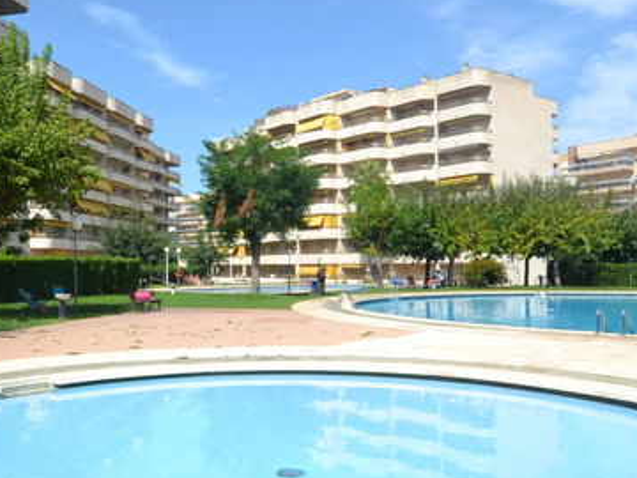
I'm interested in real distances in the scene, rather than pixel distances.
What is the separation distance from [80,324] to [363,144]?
6109 centimetres

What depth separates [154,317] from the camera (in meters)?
23.5

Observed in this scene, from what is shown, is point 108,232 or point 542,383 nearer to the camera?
point 542,383

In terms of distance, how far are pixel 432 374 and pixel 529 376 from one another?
1577 millimetres

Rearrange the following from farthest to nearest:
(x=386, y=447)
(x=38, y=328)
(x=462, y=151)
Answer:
1. (x=462, y=151)
2. (x=38, y=328)
3. (x=386, y=447)

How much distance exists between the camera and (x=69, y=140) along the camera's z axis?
2110cm

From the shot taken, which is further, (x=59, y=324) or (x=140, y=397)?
(x=59, y=324)

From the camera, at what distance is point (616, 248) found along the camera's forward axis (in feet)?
177

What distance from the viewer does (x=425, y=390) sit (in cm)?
1115

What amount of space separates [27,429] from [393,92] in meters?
70.1

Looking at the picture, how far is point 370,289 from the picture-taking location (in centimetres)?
4840

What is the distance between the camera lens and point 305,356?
13.6 metres

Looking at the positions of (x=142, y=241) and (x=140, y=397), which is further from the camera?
(x=142, y=241)

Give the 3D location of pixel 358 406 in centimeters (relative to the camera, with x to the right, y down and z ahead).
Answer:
(59, 255, 1029)

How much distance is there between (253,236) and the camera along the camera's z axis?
39.8 metres

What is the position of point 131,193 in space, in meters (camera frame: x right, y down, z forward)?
(-22.41, -5.39, 78.36)

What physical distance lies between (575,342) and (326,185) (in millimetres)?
63041

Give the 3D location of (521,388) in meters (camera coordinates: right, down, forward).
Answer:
(3.17, 2.36, 10.83)

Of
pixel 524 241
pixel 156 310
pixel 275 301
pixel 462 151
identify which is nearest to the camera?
pixel 156 310

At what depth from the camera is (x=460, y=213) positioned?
48.7m

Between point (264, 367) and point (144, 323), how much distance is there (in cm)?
999

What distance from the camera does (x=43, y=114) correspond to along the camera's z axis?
2238 centimetres

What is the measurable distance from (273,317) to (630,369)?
13.8 m
